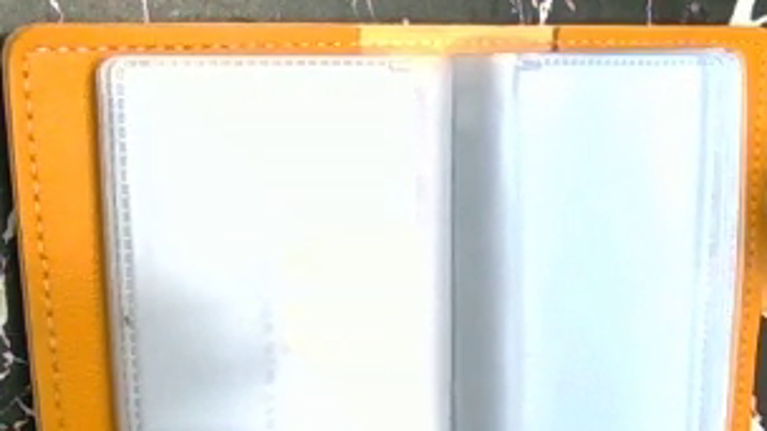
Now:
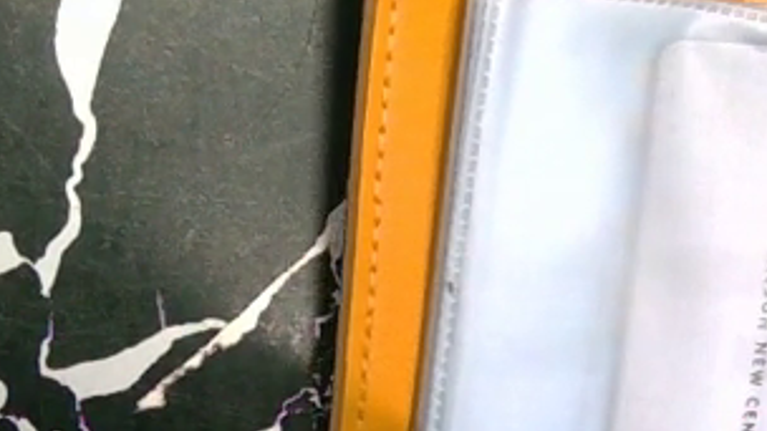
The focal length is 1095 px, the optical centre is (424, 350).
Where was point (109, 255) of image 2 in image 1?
out of view
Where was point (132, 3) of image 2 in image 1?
out of view
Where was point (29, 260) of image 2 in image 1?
out of view
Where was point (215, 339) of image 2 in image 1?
out of view
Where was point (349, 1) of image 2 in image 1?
out of view
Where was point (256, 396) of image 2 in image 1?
out of view
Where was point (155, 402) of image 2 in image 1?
out of view
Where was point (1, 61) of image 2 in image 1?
out of view
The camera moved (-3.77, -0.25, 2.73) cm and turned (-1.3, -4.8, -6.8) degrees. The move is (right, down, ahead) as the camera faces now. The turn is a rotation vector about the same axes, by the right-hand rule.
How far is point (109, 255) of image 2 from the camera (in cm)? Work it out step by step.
Match in image 1: out of view, so can't triangulate
Depth by eye ≈ 13.1 cm
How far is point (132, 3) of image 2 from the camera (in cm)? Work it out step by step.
Match in image 1: out of view, so can't triangulate
Depth by eye ≈ 12.5 cm
